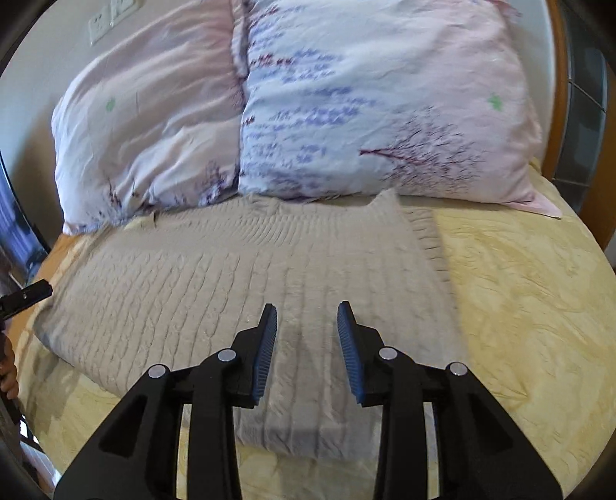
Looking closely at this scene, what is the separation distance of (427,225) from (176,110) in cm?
33.7

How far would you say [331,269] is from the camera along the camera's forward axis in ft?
0.576

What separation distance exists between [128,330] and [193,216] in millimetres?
184

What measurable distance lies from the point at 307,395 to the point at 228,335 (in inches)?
2.54

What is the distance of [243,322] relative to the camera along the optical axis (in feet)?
0.490

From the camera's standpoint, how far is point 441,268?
0.161 meters

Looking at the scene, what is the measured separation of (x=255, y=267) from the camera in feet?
0.625

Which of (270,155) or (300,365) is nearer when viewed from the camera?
(300,365)

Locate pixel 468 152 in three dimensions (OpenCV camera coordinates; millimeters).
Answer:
(168, -102, 190)

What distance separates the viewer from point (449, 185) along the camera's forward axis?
8.64 inches

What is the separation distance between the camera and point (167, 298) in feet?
0.560

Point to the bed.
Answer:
(520, 292)

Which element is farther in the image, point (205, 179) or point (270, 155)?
point (205, 179)

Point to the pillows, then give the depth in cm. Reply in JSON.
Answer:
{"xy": [347, 115], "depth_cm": 20.6}

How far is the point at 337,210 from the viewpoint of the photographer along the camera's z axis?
0.241 meters

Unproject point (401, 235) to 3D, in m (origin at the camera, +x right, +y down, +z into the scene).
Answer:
(0.079, -0.012, 0.191)

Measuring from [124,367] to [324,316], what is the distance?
159 mm

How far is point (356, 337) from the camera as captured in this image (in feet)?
0.307

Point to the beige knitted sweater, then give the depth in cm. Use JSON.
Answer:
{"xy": [216, 285], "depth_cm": 17.9}

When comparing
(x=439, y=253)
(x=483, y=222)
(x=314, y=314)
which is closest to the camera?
(x=314, y=314)
